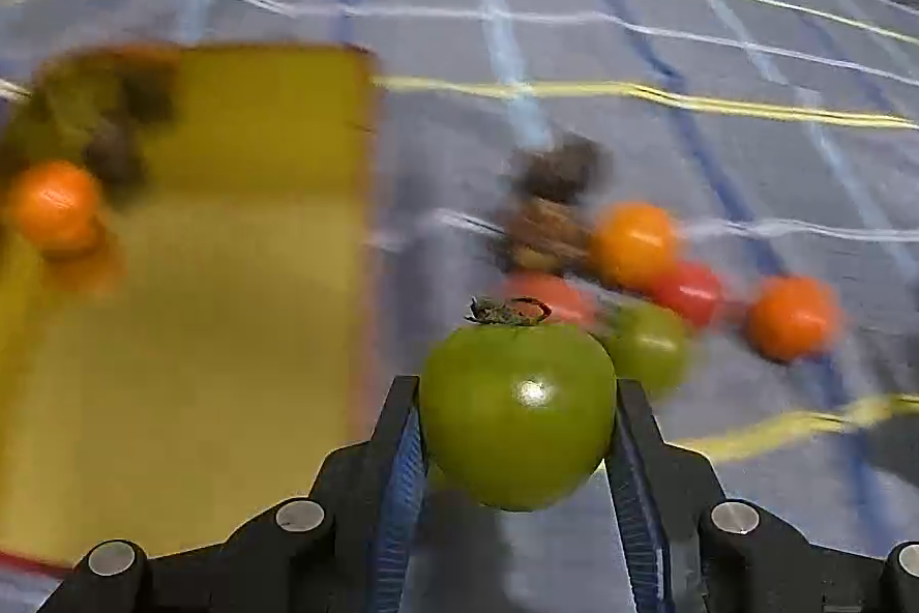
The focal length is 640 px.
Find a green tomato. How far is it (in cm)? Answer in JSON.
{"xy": [517, 417], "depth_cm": 10.0}
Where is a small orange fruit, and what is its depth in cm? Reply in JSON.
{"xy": [54, 203], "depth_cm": 21.0}
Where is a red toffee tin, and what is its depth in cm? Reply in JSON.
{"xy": [129, 317], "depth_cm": 21.6}
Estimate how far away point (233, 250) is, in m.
0.250
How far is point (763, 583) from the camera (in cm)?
6.0
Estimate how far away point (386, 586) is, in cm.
7.2
